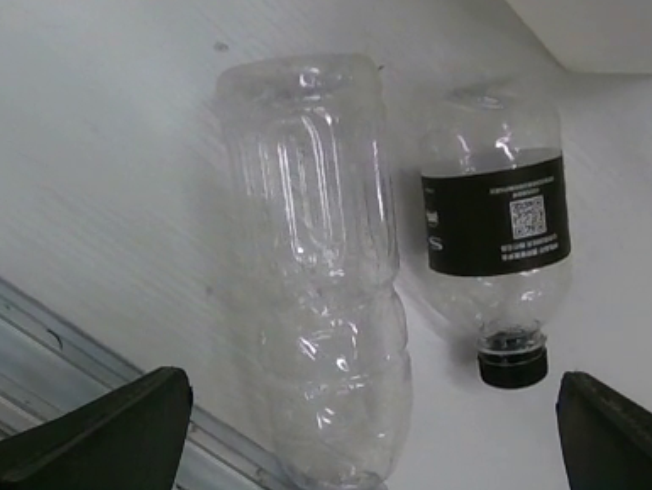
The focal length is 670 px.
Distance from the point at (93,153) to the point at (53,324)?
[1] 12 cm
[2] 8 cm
2

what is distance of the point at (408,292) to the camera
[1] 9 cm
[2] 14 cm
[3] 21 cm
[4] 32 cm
4

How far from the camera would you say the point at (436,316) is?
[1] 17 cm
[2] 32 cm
2

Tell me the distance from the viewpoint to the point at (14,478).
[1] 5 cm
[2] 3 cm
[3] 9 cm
3

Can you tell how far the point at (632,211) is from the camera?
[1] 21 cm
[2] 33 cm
2

